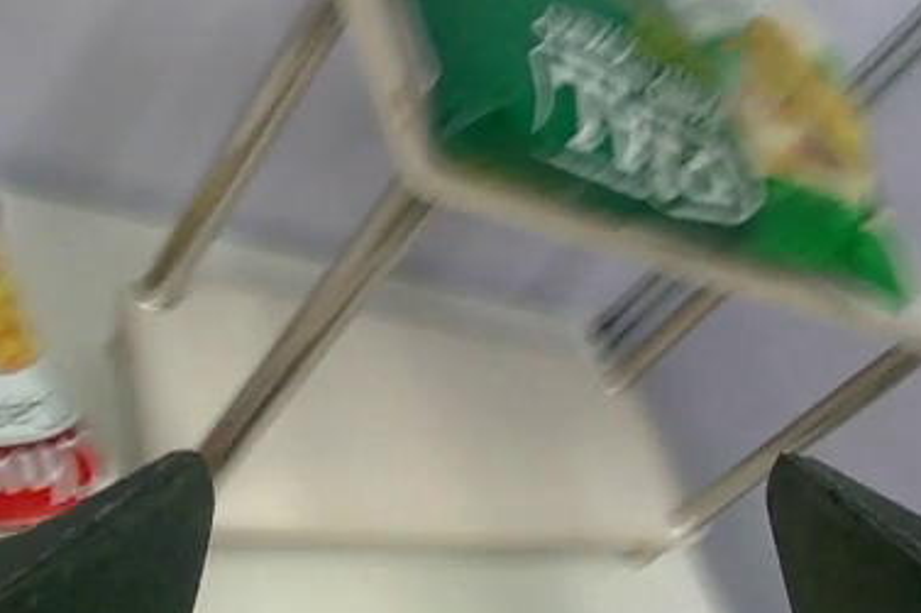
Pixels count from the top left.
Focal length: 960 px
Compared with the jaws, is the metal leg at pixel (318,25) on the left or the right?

left

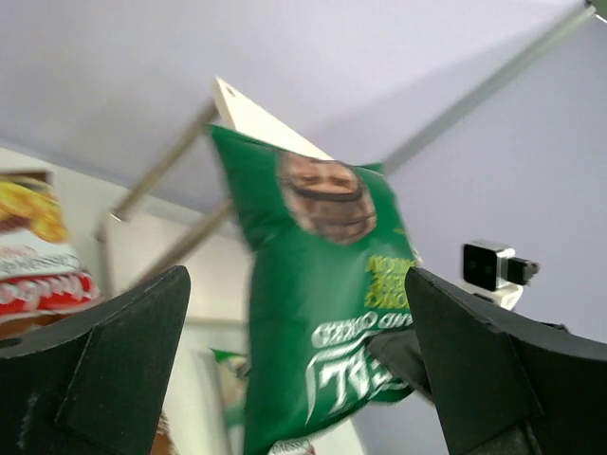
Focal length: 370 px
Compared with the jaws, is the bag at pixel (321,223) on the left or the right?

right

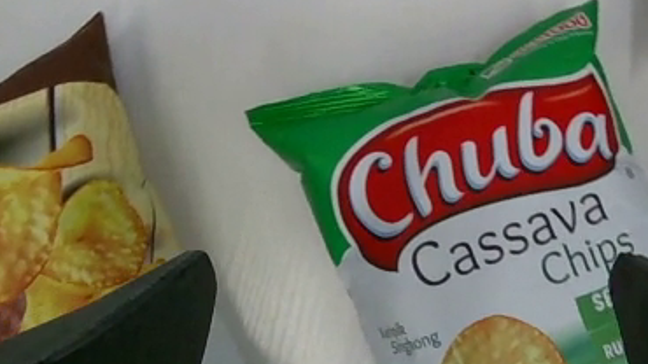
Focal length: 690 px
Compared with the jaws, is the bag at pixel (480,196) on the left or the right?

right

